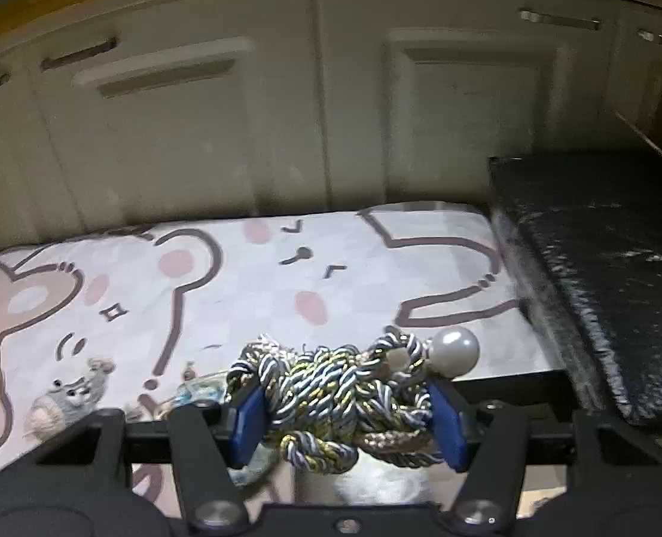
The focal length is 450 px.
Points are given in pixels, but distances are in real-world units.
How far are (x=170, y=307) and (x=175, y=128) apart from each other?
0.194 meters

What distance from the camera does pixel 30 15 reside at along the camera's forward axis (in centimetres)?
31.4

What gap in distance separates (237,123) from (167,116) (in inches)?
3.14

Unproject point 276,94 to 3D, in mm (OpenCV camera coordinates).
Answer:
(-57, -179, 430)

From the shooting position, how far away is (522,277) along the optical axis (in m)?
0.392

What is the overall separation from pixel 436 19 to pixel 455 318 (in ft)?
0.949

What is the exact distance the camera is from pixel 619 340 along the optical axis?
0.893ft

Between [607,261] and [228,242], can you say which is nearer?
[607,261]

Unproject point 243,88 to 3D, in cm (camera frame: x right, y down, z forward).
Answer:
(-9.1, -18.5, 42.3)

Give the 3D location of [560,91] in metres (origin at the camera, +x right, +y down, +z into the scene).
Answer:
(0.249, -0.197, 0.411)

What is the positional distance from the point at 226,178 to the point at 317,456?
0.428 m

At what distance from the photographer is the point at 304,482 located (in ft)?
0.932

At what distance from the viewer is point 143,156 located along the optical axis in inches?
18.43

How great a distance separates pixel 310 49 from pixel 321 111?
0.230ft

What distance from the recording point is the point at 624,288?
301 millimetres

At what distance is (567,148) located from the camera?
0.457 meters

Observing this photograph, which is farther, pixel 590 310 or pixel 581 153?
pixel 581 153

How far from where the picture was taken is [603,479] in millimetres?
55

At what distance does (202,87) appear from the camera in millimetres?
420

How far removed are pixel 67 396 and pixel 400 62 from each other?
439 mm
